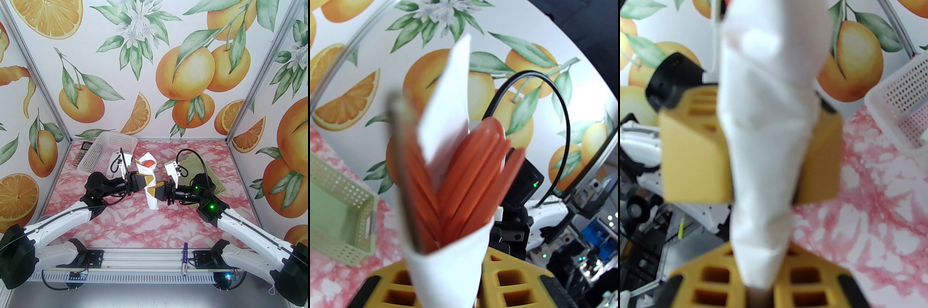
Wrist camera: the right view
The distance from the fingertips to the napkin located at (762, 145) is 0.061 m.
